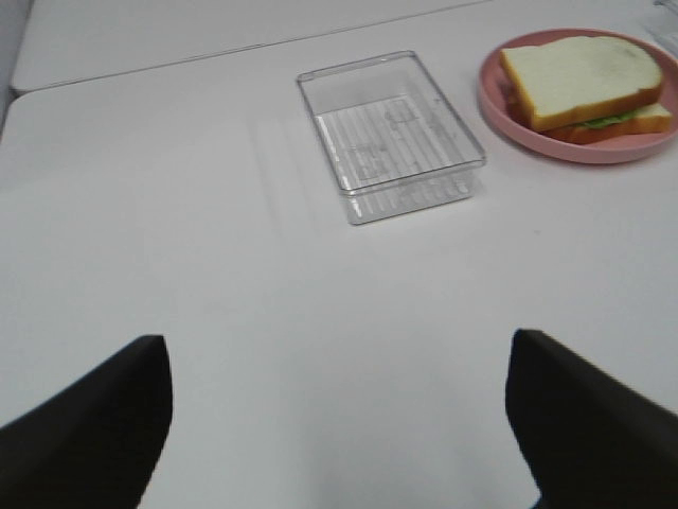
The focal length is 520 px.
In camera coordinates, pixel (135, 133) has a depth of 23 in.
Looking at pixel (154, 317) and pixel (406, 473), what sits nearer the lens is pixel (406, 473).
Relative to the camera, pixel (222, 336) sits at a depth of 16 in.
